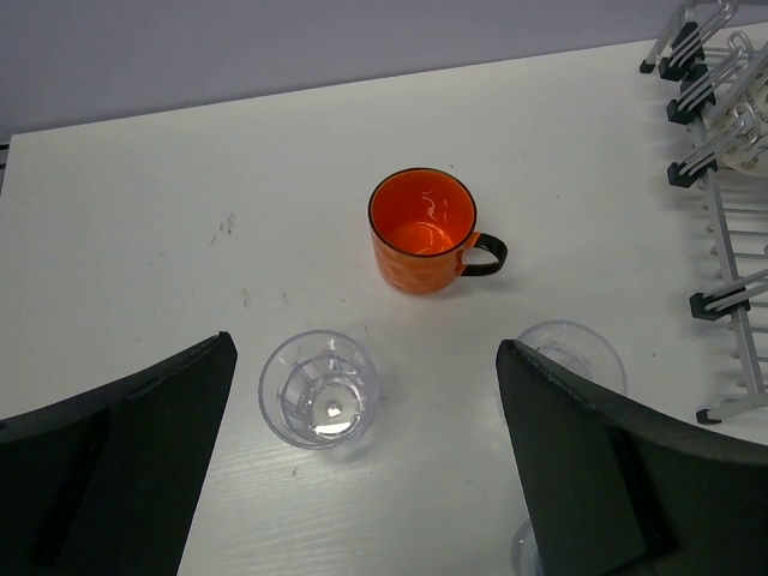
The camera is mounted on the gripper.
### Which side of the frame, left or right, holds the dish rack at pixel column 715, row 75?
right

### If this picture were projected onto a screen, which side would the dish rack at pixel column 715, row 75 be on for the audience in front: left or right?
right

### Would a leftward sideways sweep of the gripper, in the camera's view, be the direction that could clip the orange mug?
no

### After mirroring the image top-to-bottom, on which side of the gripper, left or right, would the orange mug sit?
right

